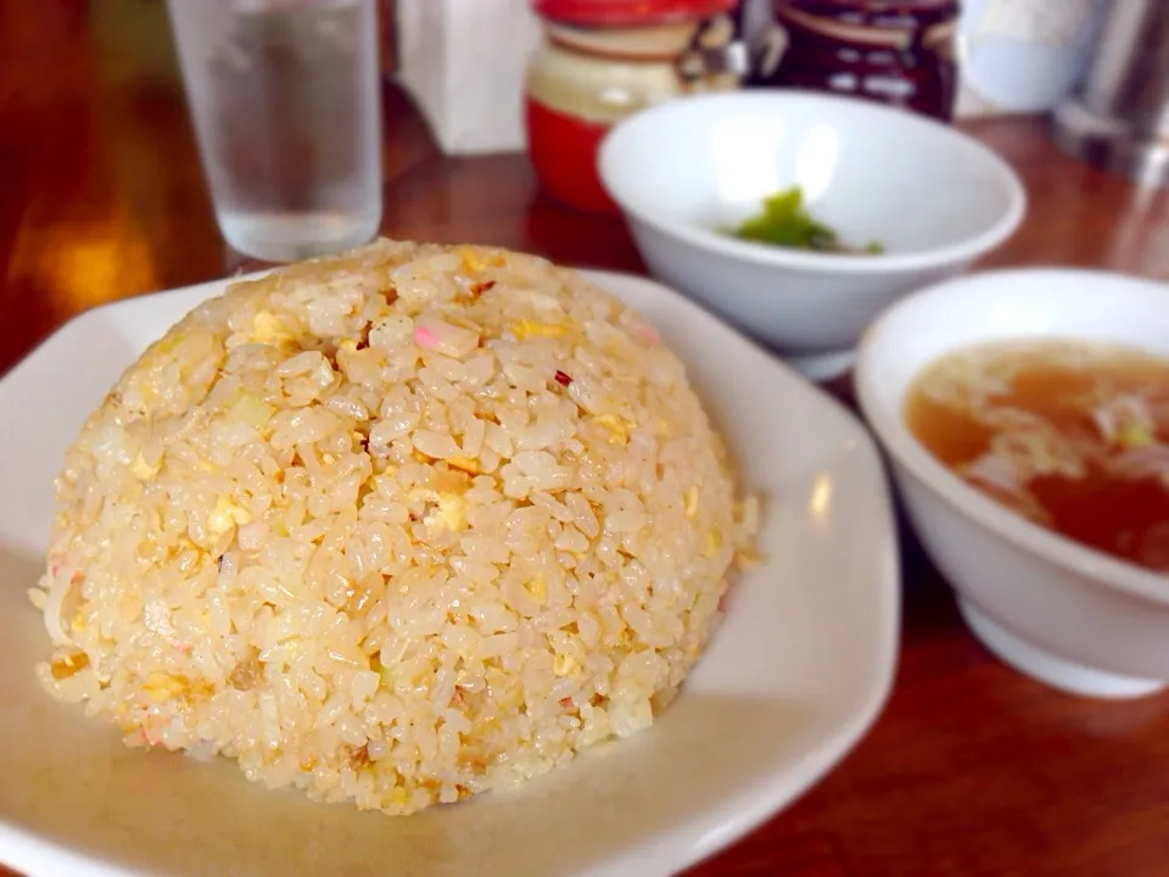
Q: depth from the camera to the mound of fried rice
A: around 31.3 cm
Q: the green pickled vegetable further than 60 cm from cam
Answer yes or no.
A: no
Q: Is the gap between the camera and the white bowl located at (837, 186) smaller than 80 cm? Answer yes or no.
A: yes
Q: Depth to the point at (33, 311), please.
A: around 44.4 cm
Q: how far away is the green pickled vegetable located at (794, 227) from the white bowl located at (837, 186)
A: around 3.4 cm
